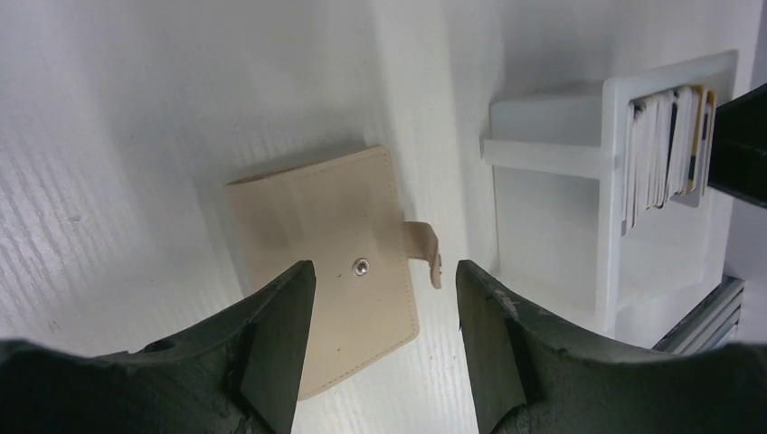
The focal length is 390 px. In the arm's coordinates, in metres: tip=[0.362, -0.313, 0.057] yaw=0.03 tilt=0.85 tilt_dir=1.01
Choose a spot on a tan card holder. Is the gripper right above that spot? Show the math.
Tan card holder: pixel (317, 212)
Spot straight below the gripper: (346, 247)
Gap right in the picture ≈ -0.012 m
Gap up in the picture ≈ 0.017 m
Picture right, in the arm's axes = (cos(yaw), sin(yaw)) = (cos(0.03), sin(0.03)) = (1.000, 0.030)
Picture up, in the arm's axes = (-sin(yaw), cos(yaw)) = (-0.030, 1.000)
Move = gap right · picture right + gap up · picture up = -0.012 · (1.000, 0.030) + 0.017 · (-0.030, 1.000) = (-0.013, 0.017) m
Target = tip + move = (0.362, -0.313) + (-0.013, 0.017) = (0.349, -0.296) m
Distance to move = √((-0.013)² + 0.017²) = 0.021 m
Lined up (within 0.02 m)? 0.021 ≥ 0.02, so no
